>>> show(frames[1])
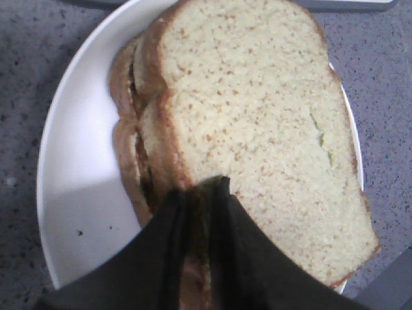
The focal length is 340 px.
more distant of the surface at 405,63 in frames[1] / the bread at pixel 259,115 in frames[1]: The surface at 405,63 in frames[1].
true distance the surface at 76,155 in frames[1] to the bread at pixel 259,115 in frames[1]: 7.5 cm.
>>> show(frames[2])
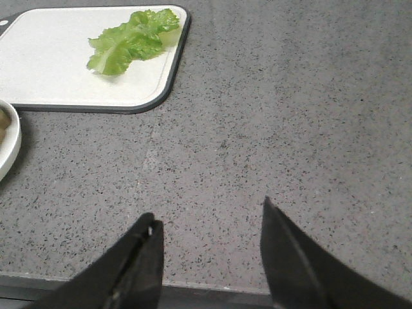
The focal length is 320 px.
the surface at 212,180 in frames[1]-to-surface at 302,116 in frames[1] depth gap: 3.0 cm.
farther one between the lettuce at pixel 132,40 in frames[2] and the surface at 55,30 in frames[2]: The surface at 55,30 in frames[2].
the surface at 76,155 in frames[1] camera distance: 13.4 cm.
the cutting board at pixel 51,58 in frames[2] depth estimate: 46.6 cm.
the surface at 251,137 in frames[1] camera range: 13.7 cm.
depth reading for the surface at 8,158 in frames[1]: 12.4 cm.
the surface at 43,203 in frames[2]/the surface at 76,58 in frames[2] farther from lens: The surface at 76,58 in frames[2].
